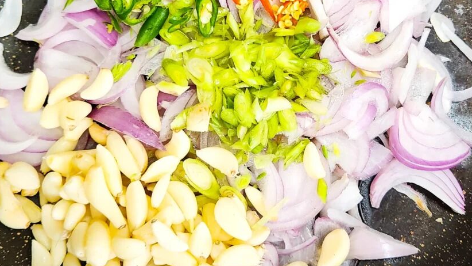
Input: Between the spot at 147,54 and the peeled garlic clove at 102,197, how far is it? Use cm. Format: JSON
Output: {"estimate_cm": 7.0}
Input: Tell me the distance between the camera and the peeled garlic clove at 102,197. Use cm. Format: JSON
Output: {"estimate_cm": 26.6}
Input: What's the range from the camera to the spot at 147,54? Use cm. Format: JSON
Output: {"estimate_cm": 28.6}
Input: Give me the depth of the spot at 30,179. Use cm. Format: JSON
Output: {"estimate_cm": 28.2}
Input: From this vantage point, how far off is the spot at 248,117? Use cm. Format: JSON
Output: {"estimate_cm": 27.5}
Input: What's the camera depth reading for the spot at 335,209? Use cm. Format: JSON
Output: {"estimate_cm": 30.3}
Input: The spot at 30,179 from the spot at 335,209, distance? Use cm. Format: JSON
Output: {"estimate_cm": 15.0}
